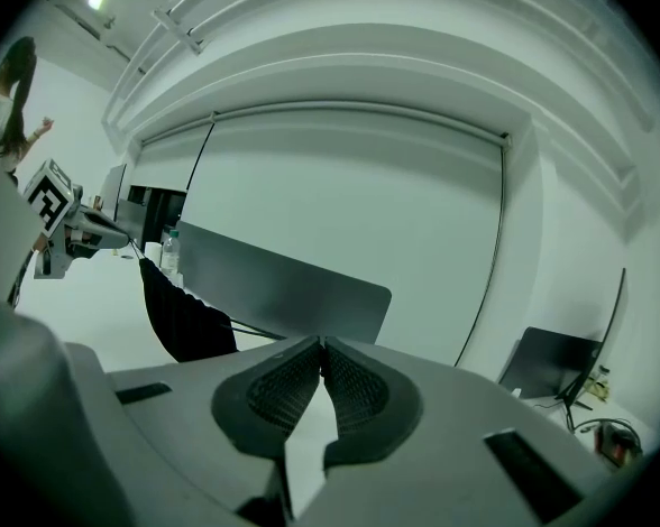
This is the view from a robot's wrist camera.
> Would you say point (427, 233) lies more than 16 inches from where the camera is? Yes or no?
Yes
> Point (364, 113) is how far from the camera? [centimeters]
62.6 centimeters
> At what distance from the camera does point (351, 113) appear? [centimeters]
63.9 centimeters
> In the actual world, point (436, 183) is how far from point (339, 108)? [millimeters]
578 millimeters
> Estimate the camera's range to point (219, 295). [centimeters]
48.6 centimeters
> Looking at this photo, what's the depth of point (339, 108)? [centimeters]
64.2 centimeters
